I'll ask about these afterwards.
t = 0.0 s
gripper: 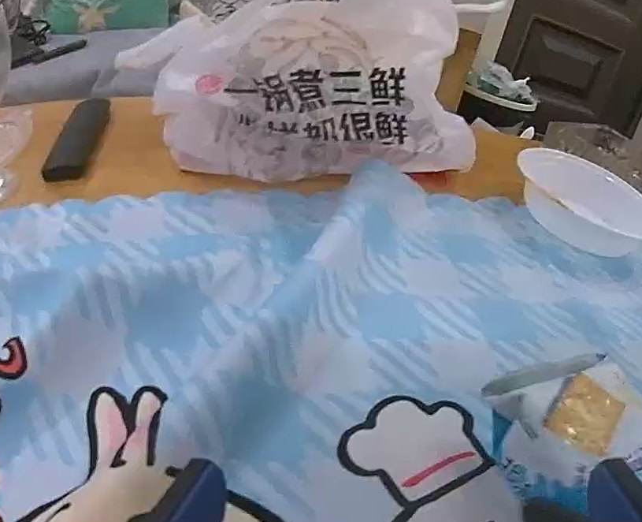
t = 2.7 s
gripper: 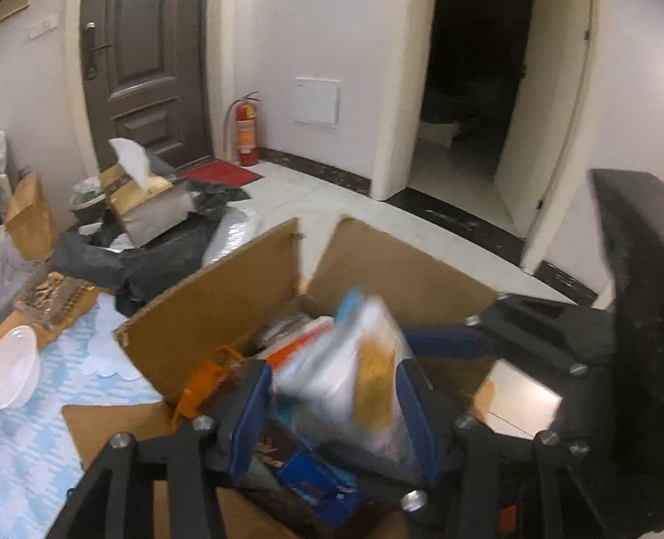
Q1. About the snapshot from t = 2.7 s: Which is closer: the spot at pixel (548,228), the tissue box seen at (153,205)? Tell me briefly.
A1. The tissue box seen at (153,205).

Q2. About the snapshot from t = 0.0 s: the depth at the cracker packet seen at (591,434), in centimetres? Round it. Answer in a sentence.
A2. It's about 16 cm away.

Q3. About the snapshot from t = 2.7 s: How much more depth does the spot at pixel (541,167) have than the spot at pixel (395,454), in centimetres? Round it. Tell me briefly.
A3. by 114 cm

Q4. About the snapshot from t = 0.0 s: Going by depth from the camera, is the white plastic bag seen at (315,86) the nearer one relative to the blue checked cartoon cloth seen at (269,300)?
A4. no

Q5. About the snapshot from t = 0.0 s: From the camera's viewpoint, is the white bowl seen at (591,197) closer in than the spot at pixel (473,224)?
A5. no

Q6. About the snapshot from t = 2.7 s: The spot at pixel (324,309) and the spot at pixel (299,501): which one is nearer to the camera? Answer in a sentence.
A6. The nearer one is the spot at pixel (299,501).

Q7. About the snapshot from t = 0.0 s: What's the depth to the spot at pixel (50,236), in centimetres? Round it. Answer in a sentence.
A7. It's about 27 cm away.

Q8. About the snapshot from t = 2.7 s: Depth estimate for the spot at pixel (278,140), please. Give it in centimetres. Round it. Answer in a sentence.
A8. I'd say 177 cm.

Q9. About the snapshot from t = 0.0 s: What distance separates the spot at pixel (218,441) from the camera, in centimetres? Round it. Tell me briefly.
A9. Depth: 17 cm.

